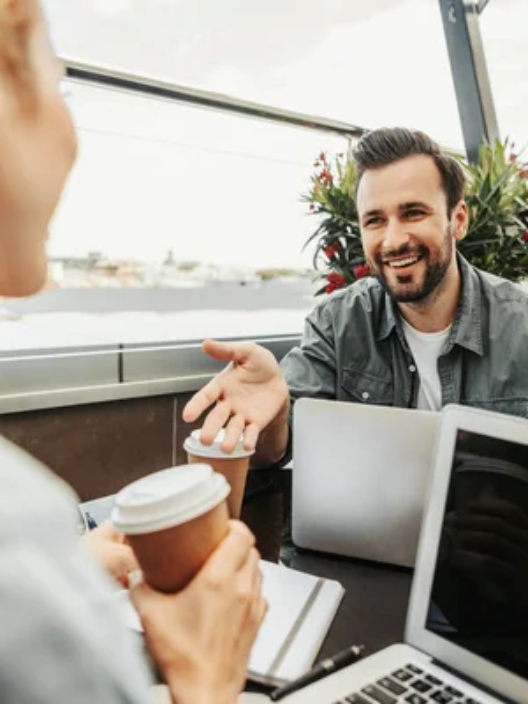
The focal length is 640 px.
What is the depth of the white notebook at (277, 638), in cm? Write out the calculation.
Edge pixels: (120, 592), (319, 652)
Actual size ≈ 28.2 cm
Size in the image = √((319 − 120)² + (652 − 592)²) = 208 px
Distance from the camera = focal length × actual size / size in the image = 640 × 28.2 / 208 = 86.8 cm
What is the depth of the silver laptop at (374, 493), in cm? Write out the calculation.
Edge pixels: (365, 404), (365, 560)
Actual size ≈ 25.7 cm
Size in the image = 560 − 404 = 156 px
Distance from the camera = focal length × actual size / size in the image = 640 × 25.7 / 156 = 105.4 cm
